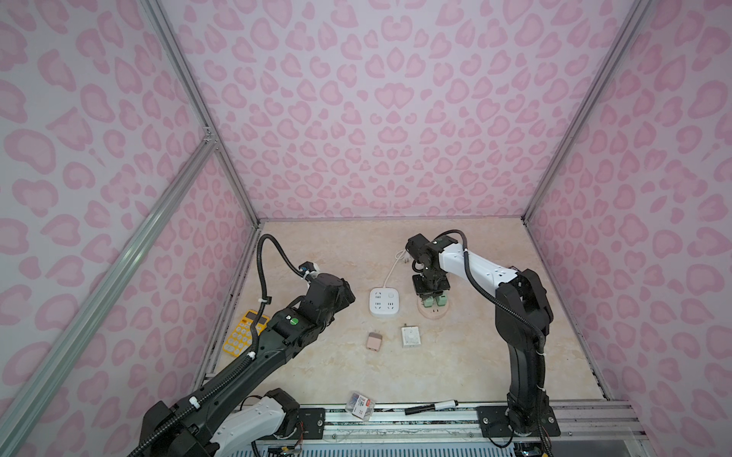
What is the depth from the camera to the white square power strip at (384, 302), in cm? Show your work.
Actual size ≈ 10.4 cm
Opposite edges: (384, 286), (384, 317)
Size in the image = 317 - 286 = 31 px
Focal length ≈ 290 px
Depth = focal length · actual size / size in the image = 290 · 10.4 / 31 = 97.3 cm
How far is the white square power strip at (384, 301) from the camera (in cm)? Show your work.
Actual size ≈ 10.2 cm
Opposite edges: (368, 301), (399, 301)
Size in the image = 399 - 368 = 31 px
Depth = focal length · actual size / size in the image = 290 · 10.2 / 31 = 95.4 cm
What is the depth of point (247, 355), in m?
0.474
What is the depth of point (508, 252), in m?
1.116
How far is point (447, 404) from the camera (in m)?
0.768
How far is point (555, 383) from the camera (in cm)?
82.0
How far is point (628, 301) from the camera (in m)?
0.790
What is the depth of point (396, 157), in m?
1.043
